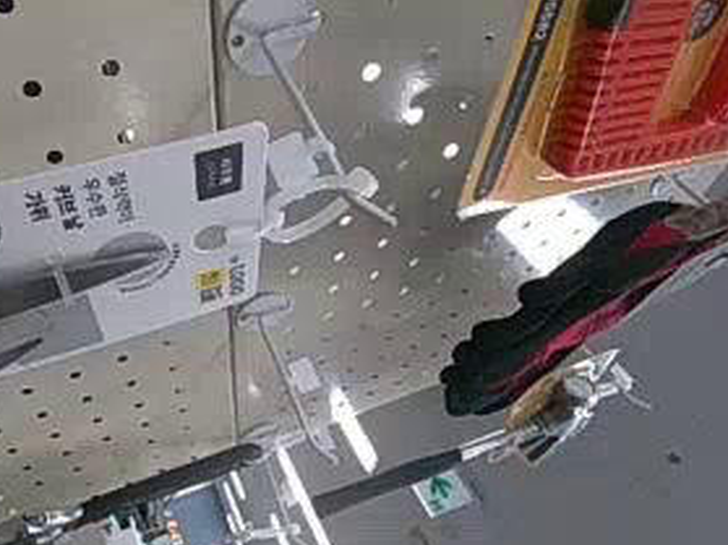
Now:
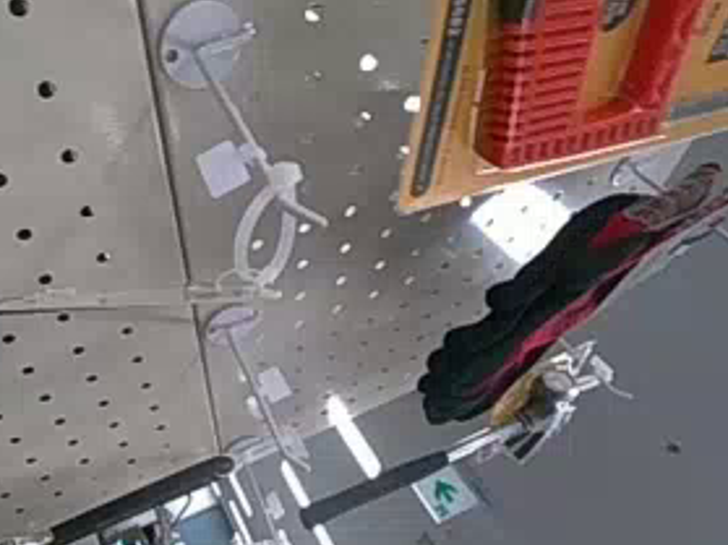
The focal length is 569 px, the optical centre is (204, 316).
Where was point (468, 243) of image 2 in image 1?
[501, 245]
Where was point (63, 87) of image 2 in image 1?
[126, 66]
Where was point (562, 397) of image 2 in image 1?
[581, 403]
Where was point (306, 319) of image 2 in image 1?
[336, 311]
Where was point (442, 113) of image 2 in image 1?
[515, 118]
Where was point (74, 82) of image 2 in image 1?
[138, 59]
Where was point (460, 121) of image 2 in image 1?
[532, 127]
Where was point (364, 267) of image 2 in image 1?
[397, 263]
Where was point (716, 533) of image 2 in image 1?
[710, 544]
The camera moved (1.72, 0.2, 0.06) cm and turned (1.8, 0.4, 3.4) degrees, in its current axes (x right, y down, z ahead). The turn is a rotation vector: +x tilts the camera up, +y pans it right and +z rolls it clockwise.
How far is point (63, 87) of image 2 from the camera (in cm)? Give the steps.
Match in image 1: (126, 66)
Lens distortion: small
With the camera's turn undone = (126, 66) rotated by (-1.8, -0.4, -3.4) degrees = (109, 92)
Disparity in x = 109 - 63 = 46 px
Pixels from centre = 109 - 204 = -95 px
Depth = (focal length · move right - pixels from centre · move ahead) / disparity = (569 · 1.72 - (-95) · 0.06) / 46 = (978.68 - (-5.7)) / 46 = 984.38 / 46 = 21.4 cm
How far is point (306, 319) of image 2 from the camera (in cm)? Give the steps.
Match in image 1: (336, 311)
Lens distortion: small
With the camera's turn undone = (336, 311) rotated by (-1.8, -0.4, -3.4) degrees = (332, 321)
Disparity in x = 332 - 306 = 26 px
Pixels from centre = 332 - 204 = 128 px
Depth = (focal length · move right - pixels from centre · move ahead) / disparity = (569 · 1.72 - 128 · 0.06) / 26 = (978.68 - 7.68) / 26 = 971 / 26 = 37.3 cm
